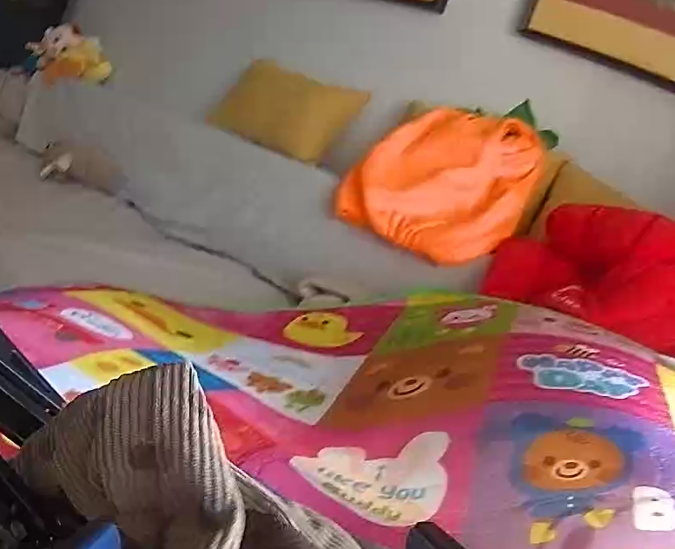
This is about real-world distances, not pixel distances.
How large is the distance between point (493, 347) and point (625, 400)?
185 millimetres

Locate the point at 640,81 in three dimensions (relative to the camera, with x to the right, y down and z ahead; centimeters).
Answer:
(67.3, -44.6, 128.4)

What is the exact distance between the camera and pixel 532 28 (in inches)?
55.48

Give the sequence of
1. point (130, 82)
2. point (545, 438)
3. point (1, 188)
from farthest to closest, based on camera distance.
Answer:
1. point (130, 82)
2. point (1, 188)
3. point (545, 438)

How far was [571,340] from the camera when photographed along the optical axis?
73.9 centimetres

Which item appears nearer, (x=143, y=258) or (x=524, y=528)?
(x=524, y=528)

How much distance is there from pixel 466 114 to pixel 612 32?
40.3cm

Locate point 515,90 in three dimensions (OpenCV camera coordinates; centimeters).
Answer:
(42.0, -43.7, 144.1)

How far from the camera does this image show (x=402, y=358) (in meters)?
0.795

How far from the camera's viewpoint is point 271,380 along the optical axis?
783 millimetres

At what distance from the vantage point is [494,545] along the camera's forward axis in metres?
0.446

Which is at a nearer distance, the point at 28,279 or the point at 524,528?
the point at 524,528

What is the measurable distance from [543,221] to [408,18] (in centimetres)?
68.4

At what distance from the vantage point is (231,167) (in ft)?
5.215

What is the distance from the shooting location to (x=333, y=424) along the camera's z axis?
0.686 meters

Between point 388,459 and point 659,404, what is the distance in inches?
11.28

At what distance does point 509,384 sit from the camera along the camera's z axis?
63.5 centimetres
